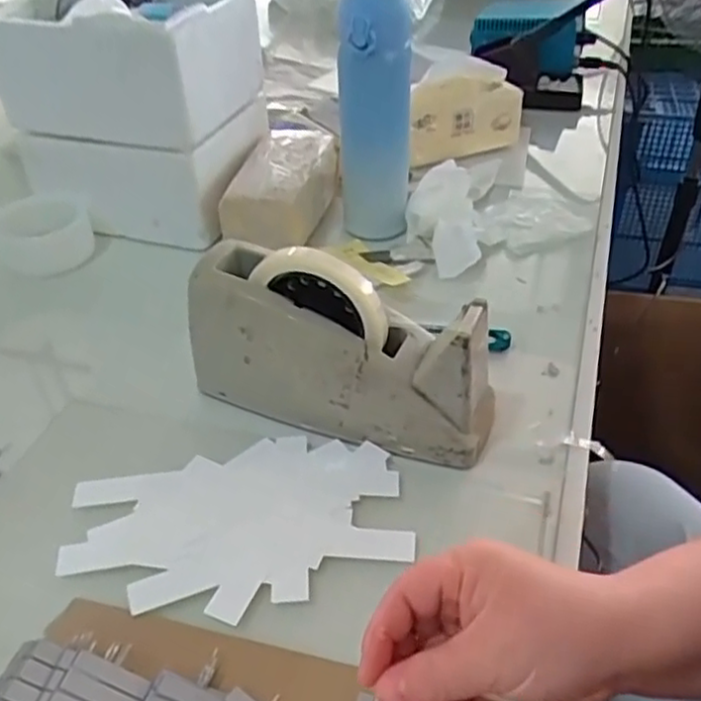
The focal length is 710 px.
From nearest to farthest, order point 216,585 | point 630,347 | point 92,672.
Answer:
point 92,672
point 216,585
point 630,347

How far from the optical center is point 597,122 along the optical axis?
3.329ft

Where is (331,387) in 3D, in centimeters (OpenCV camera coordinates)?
(-1.3, 2.5, 47.5)

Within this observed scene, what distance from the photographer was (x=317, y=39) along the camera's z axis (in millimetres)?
1269

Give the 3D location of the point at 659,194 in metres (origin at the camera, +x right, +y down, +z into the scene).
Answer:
(0.746, -0.376, 1.710)

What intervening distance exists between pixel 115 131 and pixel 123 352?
0.205m

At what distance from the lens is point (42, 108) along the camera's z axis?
2.157 feet

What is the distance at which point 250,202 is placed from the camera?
65.0cm

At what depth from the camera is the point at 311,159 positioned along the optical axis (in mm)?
683

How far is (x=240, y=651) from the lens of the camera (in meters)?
0.374

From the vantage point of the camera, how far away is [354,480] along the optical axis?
0.458 metres

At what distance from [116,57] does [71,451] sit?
33.8 cm

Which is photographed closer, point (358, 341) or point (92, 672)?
point (92, 672)

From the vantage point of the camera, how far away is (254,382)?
501 millimetres

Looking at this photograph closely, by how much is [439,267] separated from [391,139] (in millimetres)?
135

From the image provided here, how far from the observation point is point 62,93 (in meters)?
0.643

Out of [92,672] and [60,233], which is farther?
[60,233]

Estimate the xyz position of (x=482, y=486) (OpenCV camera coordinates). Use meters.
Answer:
(0.085, 0.088, 0.458)

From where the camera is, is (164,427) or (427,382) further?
(164,427)

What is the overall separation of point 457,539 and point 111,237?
46.6 centimetres

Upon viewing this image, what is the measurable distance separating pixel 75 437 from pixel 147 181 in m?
0.267

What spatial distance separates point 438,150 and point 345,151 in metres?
0.148

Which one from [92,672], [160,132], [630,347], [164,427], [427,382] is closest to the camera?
[92,672]
